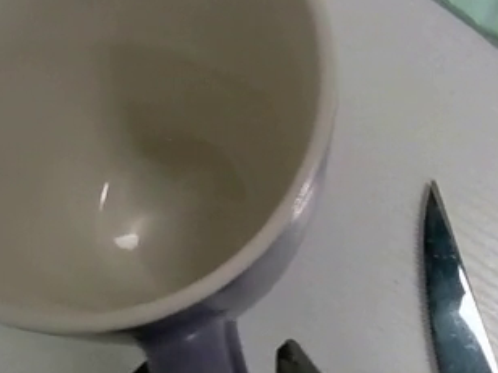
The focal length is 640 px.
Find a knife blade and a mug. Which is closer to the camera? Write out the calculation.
Knife blade: pixel (468, 344), depth ~ 19.0 cm
Mug: pixel (88, 110), depth ~ 14.2 cm
Compare the depths: 14.2 < 19.0
Answer: mug
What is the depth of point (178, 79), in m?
0.141
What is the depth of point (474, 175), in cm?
19.8
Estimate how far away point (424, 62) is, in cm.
20.5
